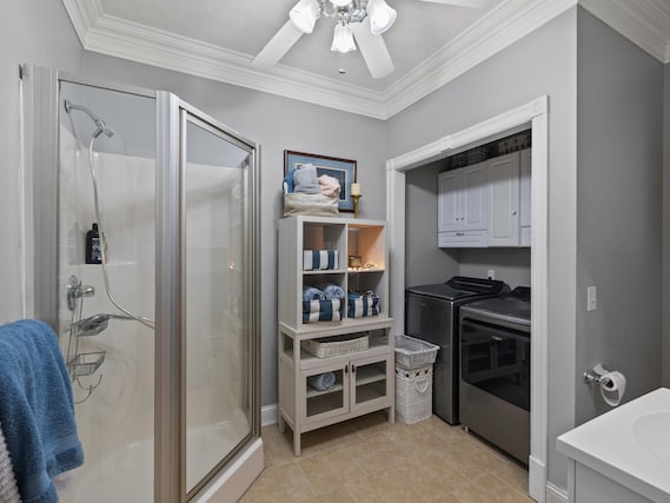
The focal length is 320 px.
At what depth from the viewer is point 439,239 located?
3.02m

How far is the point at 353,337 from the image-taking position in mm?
2473

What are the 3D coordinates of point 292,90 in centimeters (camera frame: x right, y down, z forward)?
(-32, -122, 245)

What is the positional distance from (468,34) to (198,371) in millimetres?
2447

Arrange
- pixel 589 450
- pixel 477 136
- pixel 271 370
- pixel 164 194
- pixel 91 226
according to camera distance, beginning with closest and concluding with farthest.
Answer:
pixel 589 450
pixel 164 194
pixel 91 226
pixel 477 136
pixel 271 370

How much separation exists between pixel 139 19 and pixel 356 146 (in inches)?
63.2

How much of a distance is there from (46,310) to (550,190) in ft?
7.28

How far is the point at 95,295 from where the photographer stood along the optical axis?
1.64 meters

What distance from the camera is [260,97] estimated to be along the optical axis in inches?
93.7

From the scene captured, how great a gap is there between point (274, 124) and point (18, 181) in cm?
160

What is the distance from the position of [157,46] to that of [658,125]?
10.2ft

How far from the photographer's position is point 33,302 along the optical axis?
120 centimetres

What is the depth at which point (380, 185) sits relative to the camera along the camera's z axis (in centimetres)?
281

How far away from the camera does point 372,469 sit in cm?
188

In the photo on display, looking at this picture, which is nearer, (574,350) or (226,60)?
(574,350)

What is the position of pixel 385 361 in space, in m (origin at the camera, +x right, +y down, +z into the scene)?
(0.38, 0.81, 2.35)

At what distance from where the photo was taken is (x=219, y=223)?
185 cm

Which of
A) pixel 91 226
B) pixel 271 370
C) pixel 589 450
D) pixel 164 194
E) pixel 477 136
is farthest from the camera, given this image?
pixel 271 370

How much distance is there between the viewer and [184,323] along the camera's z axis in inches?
55.2

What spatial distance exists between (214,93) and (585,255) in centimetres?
243

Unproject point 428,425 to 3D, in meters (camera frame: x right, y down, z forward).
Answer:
(0.69, 1.28, 2.34)

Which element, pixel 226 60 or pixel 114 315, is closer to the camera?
pixel 114 315

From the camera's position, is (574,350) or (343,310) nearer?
(574,350)
